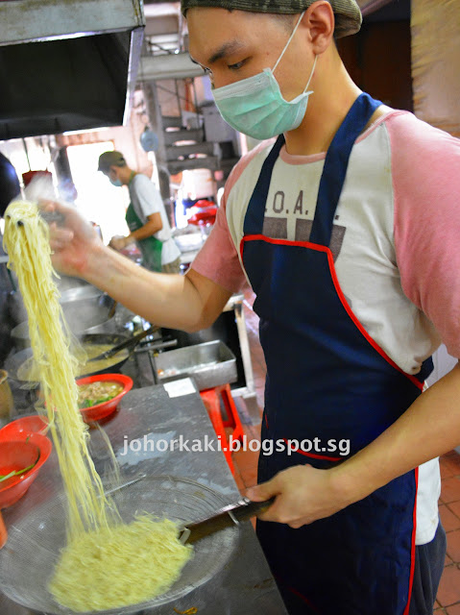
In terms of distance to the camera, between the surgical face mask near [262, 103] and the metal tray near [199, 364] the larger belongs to the metal tray.
